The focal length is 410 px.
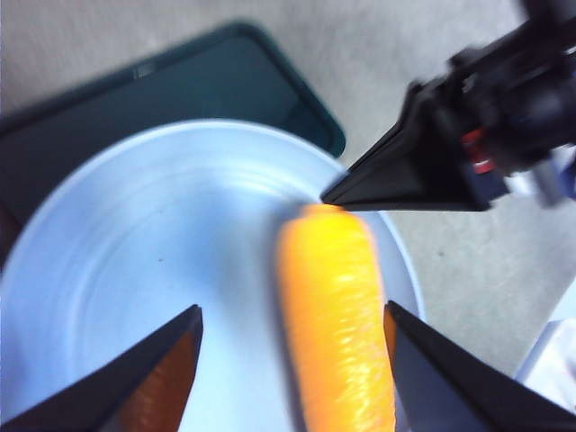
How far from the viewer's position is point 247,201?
0.835 feet

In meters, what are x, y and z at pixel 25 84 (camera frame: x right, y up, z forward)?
(-0.209, 0.103, 0.318)

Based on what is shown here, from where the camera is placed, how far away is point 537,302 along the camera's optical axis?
17.08 inches

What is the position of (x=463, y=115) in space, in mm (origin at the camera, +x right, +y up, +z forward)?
(78, 47, 191)

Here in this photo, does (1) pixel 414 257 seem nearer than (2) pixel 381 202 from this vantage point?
No

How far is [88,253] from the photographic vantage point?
0.213 meters

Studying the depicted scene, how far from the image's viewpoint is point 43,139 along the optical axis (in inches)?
12.01

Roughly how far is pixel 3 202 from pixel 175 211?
5.20 inches

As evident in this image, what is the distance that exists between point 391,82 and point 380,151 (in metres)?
0.283

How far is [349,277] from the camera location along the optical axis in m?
0.218

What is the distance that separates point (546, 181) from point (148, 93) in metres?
0.304

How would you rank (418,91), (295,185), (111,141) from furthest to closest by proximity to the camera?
(111,141) > (295,185) > (418,91)

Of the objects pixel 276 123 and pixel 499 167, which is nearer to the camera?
pixel 499 167

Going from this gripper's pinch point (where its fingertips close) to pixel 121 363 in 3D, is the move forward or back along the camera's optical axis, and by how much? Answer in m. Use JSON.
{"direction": "back", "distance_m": 0.035}

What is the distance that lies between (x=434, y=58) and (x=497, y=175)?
0.376 meters

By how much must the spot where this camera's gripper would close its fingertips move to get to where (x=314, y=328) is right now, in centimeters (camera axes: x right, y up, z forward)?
(1.0, -3.0, 9.3)

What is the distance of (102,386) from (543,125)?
0.180 meters

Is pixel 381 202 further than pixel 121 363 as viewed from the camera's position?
Yes

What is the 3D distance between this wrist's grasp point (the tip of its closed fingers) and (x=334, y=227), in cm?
10.6

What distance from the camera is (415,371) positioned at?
0.097 meters

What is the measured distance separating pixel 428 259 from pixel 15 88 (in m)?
0.384

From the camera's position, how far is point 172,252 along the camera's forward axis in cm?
23.2

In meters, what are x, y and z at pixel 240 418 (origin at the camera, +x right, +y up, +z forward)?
(-0.028, -0.107, 0.217)

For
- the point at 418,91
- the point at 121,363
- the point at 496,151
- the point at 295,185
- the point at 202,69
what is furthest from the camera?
the point at 202,69

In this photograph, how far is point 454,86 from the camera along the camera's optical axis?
192mm

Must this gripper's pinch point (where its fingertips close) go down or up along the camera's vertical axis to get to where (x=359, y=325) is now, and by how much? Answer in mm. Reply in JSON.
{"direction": "down", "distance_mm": 27}

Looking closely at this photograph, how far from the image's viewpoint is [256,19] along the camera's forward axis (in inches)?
16.74
